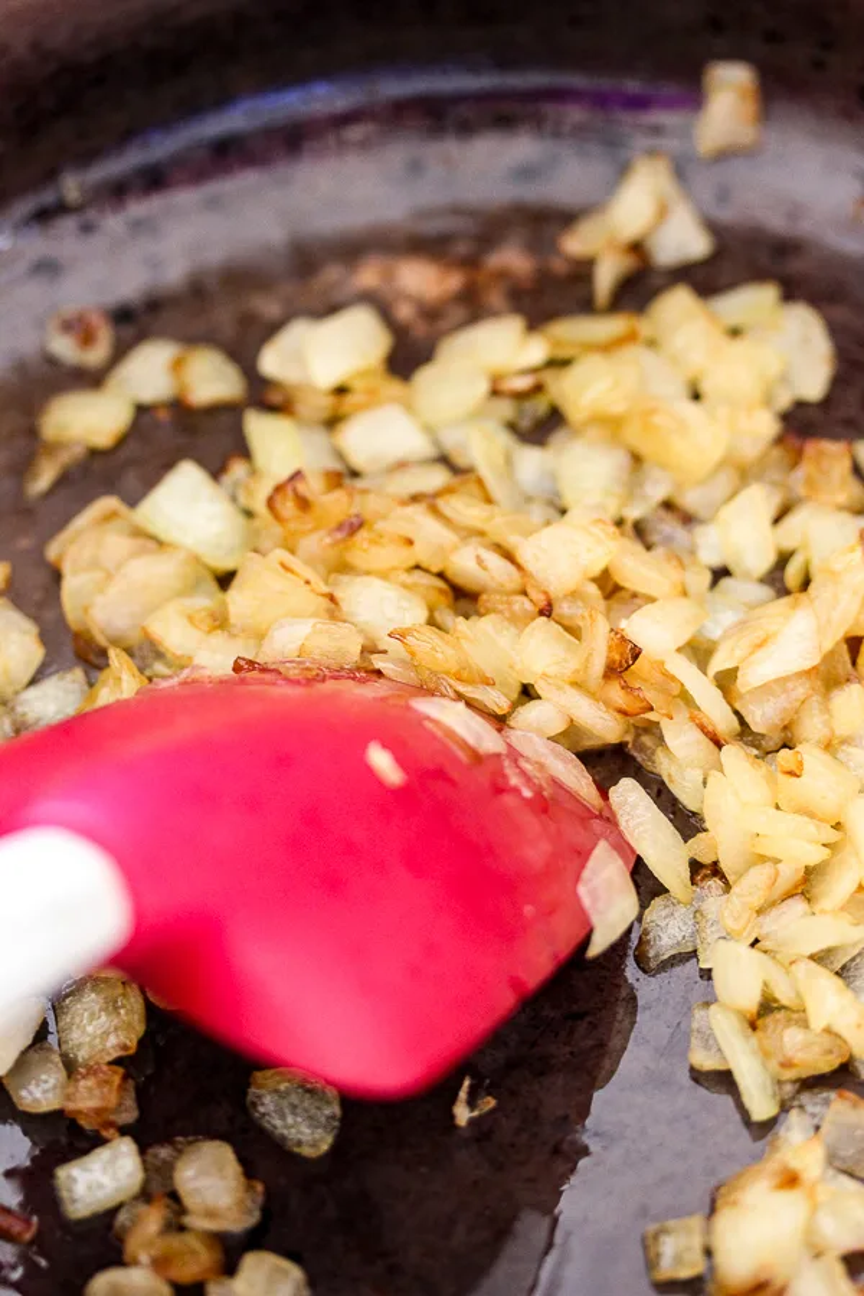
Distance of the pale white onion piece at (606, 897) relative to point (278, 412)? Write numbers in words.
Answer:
Eight centimetres.
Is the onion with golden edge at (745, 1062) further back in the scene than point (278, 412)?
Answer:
No.
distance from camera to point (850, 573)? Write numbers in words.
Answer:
Twenty-two centimetres.
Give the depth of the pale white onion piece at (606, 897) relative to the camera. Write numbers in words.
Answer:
Twenty centimetres.
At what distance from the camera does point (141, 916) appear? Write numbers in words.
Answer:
Nineteen centimetres.
